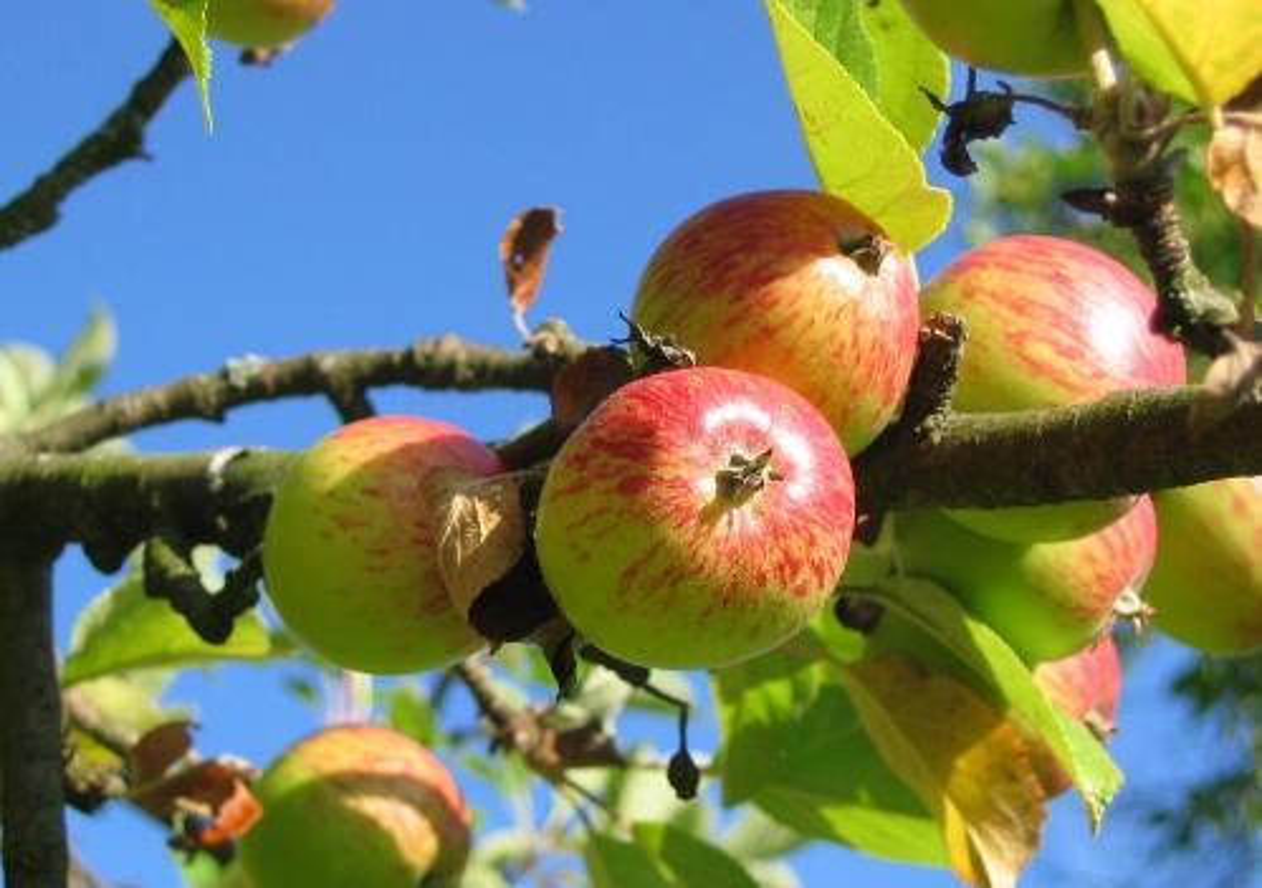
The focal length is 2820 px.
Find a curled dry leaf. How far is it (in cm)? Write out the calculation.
Position in the image: (476, 532)
Opposite edges: (466, 616), (484, 479)
Size in the image = sqrt((484 - 466)^2 + (616 - 479)^2) = 138 px
Physical size: about 2.9 cm
Distance = focal length * physical size / size in the image = 2820 * 2.9 / 138 = 59.3 cm
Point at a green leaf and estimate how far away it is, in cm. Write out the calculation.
Position in the image: (1005, 684)
Opposite edges: (894, 580), (1116, 793)
Size in the image = sqrt((1116 - 894)^2 + (793 - 580)^2) = 308 px
Physical size: about 7.2 cm
Distance = focal length * physical size / size in the image = 2820 * 7.2 / 308 = 65.9 cm
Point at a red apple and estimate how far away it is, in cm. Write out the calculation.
Position in the image: (696, 519)
Opposite edges: (555, 593), (840, 446)
Size in the image = sqrt((840 - 555)^2 + (593 - 446)^2) = 321 px
Physical size: about 6.4 cm
Distance = focal length * physical size / size in the image = 2820 * 6.4 / 321 = 56.2 cm
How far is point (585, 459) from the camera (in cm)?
56.5
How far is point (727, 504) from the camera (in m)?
0.56
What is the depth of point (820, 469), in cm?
57.0
